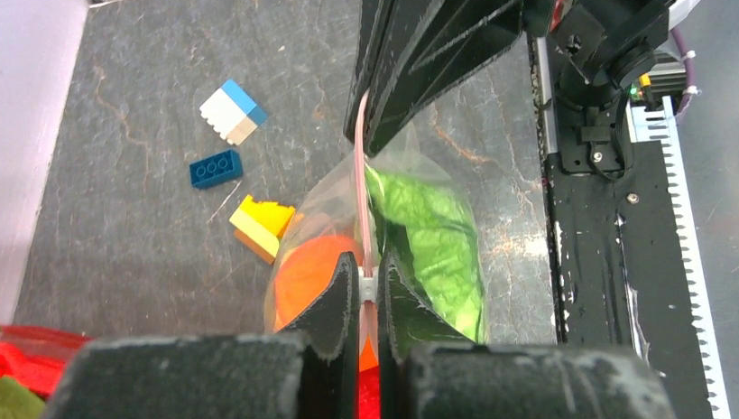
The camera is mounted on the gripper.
* **farther item, the surface at (8,218) vs the surface at (614,58):** The surface at (8,218).
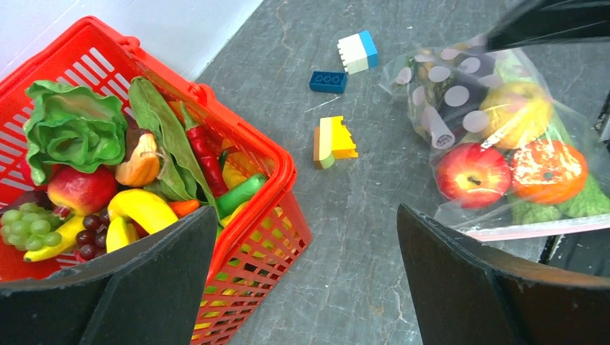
* **farther item, the surface at (23,92) vs the surface at (252,154):** The surface at (23,92).
